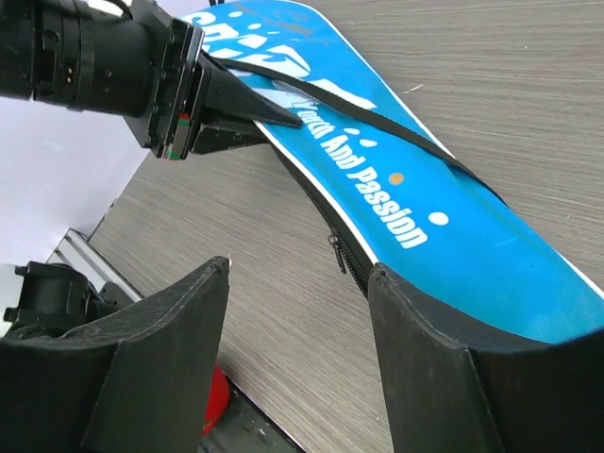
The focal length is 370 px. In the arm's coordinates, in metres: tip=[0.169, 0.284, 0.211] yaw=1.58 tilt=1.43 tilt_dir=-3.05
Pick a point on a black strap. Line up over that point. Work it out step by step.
Black strap: pixel (376, 120)
Spot straight below the gripper: (425, 355)
Gap right in the picture ≈ 0.018 m (measured in the arm's xy plane; from this camera angle, the point appears left of the landing spot)
Gap up in the picture ≈ 0.144 m
Picture right, in the arm's axes = (cos(yaw), sin(yaw)) = (cos(1.58), sin(1.58)) = (-0.009, 1.000)
Picture up, in the arm's axes = (-sin(yaw), cos(yaw)) = (-1.000, -0.009)
Move = gap right * picture right + gap up * picture up = 0.018 * (-0.009, 1.000) + 0.144 * (-1.000, -0.009) = (-0.144, 0.017) m
Goal = tip + move = (0.169, 0.284) + (-0.144, 0.017) = (0.025, 0.301) m
Length of the move = sqrt((-0.144)^2 + 0.017^2) = 0.145 m
Lined up before the move (within 0.02 m)? 0.145 >= 0.02, so no
